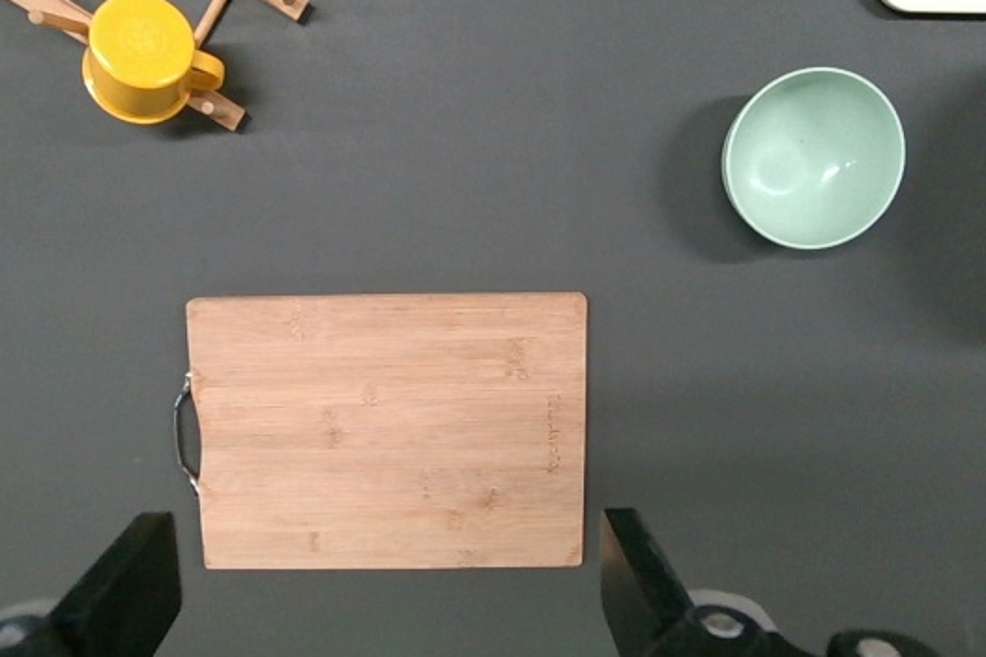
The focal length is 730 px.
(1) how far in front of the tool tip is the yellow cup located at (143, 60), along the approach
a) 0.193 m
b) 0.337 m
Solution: b
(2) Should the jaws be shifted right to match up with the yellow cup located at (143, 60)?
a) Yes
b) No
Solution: b
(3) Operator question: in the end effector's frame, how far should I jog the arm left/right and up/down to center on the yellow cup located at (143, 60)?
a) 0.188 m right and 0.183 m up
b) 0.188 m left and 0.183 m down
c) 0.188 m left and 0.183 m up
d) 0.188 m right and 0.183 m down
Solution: c
